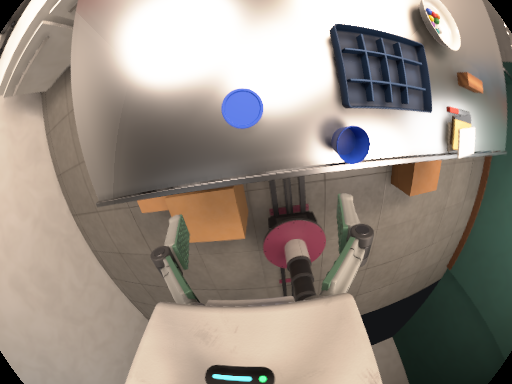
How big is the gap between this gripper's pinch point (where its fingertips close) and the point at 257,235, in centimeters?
143.6

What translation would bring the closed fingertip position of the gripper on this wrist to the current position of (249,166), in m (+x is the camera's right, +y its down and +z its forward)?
(-0.016, -0.074, 0.216)

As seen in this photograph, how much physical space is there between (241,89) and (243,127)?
7.5 cm

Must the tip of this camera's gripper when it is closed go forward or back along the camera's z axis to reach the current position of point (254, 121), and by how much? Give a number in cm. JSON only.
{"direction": "forward", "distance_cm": 17.1}

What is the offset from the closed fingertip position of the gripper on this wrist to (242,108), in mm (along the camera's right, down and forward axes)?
(-28, -180, 162)

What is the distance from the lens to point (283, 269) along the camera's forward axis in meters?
1.667

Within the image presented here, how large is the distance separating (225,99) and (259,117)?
7.4cm

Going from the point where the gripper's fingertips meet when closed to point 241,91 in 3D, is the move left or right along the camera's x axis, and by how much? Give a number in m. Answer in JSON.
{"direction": "left", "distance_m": 0.030}

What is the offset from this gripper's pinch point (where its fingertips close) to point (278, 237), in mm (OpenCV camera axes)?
(154, 295, 1075)

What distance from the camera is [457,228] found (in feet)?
5.072

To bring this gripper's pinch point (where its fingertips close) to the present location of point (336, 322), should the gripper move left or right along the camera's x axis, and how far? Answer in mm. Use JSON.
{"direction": "right", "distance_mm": 22}

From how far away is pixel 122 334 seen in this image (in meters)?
1.798

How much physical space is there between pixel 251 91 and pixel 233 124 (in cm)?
7.3

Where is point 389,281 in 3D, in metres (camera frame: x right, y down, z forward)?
(1.926, 1.291, 1.897)

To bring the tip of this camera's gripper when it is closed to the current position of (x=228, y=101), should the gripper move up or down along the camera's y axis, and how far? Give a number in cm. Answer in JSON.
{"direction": "up", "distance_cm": 19.4}

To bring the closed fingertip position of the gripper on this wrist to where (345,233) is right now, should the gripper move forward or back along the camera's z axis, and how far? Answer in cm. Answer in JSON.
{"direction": "back", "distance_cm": 5.2}

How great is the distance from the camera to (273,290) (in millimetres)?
1877

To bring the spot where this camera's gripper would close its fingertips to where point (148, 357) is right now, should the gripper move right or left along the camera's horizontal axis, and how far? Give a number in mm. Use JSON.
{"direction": "left", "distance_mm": 38}

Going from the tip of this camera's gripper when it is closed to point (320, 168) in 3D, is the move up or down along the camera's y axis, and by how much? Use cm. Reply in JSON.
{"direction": "up", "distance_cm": 6.9}

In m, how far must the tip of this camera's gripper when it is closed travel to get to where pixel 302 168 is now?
0.231
